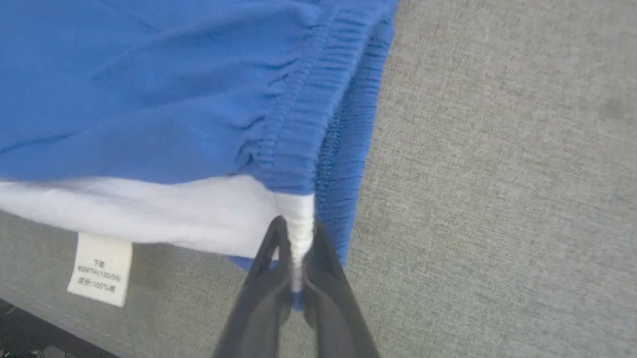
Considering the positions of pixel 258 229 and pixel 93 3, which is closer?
pixel 258 229

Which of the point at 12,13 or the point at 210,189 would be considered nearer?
the point at 210,189

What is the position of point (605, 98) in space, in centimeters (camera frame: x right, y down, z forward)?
(11.1, -3.1, 14.2)

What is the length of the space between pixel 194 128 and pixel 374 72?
0.246ft

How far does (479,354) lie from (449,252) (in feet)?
0.130

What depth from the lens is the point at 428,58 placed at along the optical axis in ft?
0.487

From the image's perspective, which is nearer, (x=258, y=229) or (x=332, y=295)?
(x=332, y=295)

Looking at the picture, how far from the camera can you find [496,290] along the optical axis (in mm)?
135

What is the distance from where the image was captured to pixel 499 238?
137mm

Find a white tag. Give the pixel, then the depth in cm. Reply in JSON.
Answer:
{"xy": [99, 269], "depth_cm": 11.9}

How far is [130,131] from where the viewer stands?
0.394 ft

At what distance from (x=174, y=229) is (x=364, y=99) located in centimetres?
8.9

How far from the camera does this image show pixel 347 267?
0.140m

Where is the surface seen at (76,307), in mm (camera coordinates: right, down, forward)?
(-114, 61, 146)

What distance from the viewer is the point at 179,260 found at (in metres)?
0.145

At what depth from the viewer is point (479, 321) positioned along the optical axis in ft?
0.439

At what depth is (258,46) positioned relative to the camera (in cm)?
13.0

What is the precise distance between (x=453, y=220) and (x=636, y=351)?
3.14 inches
